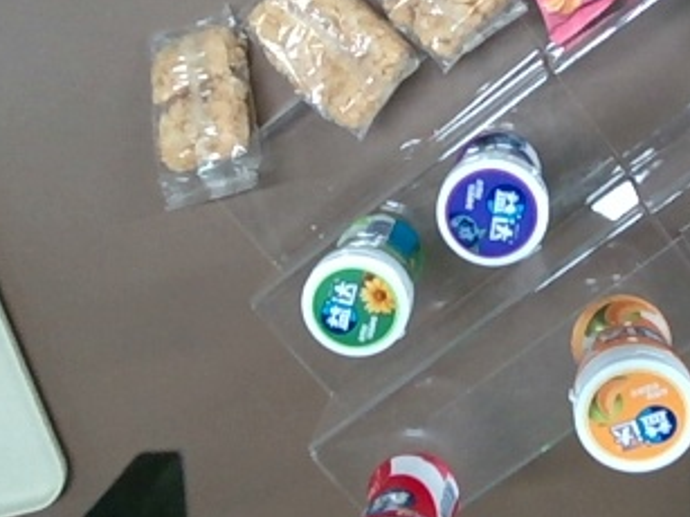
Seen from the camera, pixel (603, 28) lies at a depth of 49cm.
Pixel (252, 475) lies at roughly 69cm from the camera.
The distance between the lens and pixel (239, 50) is 58cm.
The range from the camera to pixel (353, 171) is 60cm.
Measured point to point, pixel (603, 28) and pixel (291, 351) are 32cm apart.
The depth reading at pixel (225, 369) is 67cm.
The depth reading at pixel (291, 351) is 66cm.
